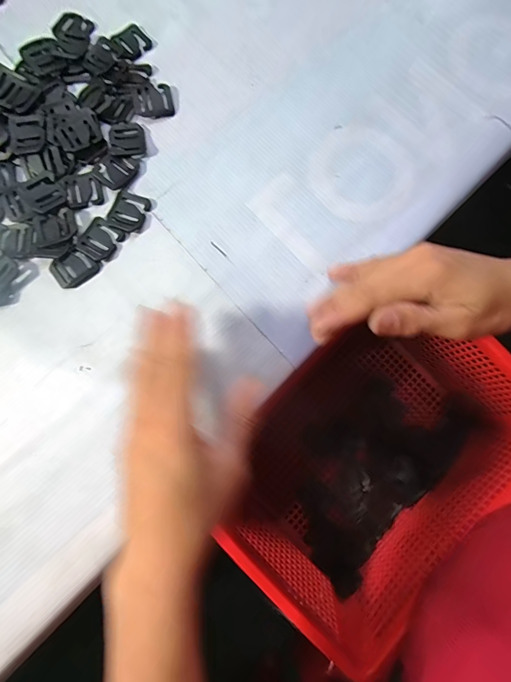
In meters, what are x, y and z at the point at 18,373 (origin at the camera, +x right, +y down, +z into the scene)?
(-0.188, 0.025, 0.303)

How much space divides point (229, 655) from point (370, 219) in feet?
2.823

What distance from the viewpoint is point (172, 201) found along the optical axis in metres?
0.329

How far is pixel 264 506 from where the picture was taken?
42.0 cm

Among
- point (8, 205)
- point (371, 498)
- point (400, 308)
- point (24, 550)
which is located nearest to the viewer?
point (400, 308)

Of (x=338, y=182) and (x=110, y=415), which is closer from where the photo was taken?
(x=110, y=415)

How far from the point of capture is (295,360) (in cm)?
30.0

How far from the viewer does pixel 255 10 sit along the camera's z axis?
366 mm

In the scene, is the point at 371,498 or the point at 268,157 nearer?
the point at 268,157

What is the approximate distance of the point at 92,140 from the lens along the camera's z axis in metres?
0.329

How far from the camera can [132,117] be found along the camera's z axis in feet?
1.118

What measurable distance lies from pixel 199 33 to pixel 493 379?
0.440 meters

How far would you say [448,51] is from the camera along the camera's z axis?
0.352m

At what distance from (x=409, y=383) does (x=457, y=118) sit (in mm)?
269

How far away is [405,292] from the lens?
9.27 inches

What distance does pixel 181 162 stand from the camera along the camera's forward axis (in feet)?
1.104

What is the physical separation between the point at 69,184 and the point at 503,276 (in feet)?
1.108

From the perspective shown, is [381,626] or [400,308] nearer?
[400,308]

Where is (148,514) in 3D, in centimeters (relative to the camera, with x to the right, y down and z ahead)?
(-5.6, 9.0, 19.9)

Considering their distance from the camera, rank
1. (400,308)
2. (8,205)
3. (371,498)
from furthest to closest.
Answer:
(371,498) → (8,205) → (400,308)

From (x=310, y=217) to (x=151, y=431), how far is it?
0.718 ft

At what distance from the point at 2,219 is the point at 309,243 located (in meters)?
0.259

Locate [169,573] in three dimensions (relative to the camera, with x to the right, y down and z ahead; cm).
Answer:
(-4.3, 11.7, 19.2)
